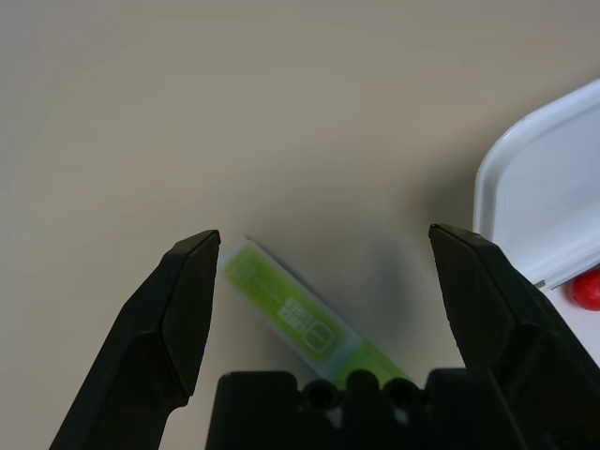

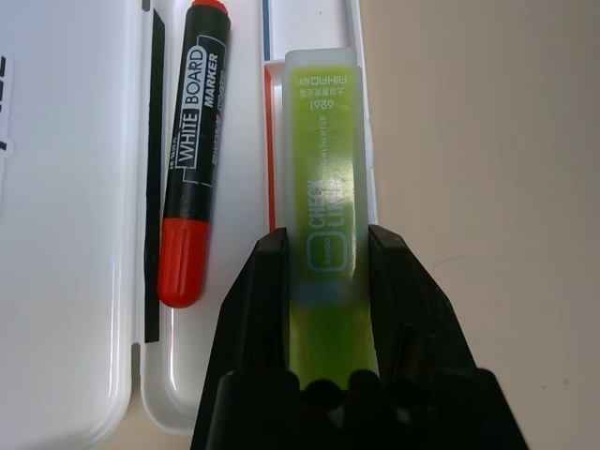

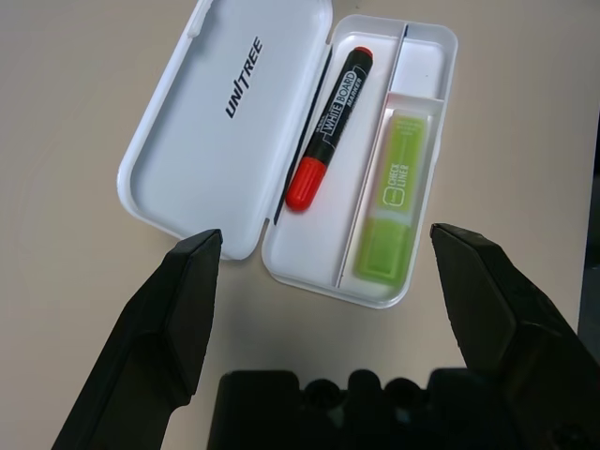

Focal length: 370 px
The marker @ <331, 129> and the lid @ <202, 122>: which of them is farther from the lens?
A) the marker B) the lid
A
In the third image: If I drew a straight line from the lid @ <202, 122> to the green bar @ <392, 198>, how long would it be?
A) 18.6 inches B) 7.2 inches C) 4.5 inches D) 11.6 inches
C
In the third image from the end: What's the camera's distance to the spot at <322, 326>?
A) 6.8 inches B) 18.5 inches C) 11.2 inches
A
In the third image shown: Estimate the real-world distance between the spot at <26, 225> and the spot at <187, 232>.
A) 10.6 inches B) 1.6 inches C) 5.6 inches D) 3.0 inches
C
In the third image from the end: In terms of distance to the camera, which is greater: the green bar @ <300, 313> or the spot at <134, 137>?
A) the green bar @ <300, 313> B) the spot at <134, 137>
B
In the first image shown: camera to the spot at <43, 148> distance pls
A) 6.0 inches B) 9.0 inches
B
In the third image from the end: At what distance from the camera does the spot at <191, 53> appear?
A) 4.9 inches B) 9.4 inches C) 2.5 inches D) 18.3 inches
B
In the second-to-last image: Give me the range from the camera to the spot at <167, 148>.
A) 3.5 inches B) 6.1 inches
B
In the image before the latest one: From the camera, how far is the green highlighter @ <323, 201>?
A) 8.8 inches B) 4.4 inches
B
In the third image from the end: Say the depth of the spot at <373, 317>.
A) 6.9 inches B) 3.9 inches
A
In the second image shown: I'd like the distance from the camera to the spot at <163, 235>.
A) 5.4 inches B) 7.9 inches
A
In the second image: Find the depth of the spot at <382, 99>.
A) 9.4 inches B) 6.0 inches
B
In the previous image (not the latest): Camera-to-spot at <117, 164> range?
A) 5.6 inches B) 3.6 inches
A
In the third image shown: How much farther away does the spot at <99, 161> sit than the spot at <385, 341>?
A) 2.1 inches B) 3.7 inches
A
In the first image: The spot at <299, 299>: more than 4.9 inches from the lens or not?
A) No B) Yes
B
